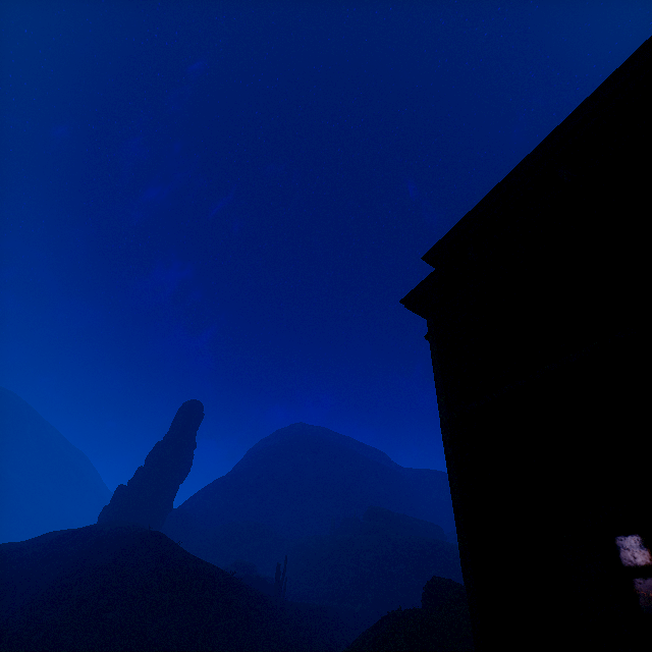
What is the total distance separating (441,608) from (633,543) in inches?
899

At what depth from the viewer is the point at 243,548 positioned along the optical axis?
66.9 meters

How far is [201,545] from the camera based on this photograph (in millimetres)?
69125

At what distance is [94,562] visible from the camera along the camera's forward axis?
120 feet

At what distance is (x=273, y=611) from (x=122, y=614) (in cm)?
1497

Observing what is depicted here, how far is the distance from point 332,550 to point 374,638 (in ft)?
139

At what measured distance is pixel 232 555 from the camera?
2562 inches

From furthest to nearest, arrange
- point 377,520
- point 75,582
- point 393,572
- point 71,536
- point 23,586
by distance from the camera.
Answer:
point 377,520, point 393,572, point 71,536, point 23,586, point 75,582

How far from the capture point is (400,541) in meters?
56.1

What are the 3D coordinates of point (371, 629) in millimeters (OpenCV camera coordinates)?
(3244, 21688, 23328)

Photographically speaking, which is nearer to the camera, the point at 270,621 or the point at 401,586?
the point at 270,621

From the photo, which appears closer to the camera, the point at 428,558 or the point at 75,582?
the point at 75,582

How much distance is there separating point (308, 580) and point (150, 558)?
3004 centimetres

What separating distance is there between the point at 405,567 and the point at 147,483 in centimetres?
4867

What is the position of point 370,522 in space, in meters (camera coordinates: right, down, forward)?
(8.68, 38.42, 63.88)

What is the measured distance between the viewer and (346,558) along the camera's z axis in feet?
181

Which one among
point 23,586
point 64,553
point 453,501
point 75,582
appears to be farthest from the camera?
point 64,553

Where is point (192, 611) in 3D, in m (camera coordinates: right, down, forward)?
(-11.78, 25.13, 28.67)

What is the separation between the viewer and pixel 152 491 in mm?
62156

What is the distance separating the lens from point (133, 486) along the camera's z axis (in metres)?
61.8

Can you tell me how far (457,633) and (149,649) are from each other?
2411 centimetres

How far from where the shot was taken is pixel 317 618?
38375 millimetres

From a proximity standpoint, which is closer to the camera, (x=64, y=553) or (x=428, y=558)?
(x=64, y=553)
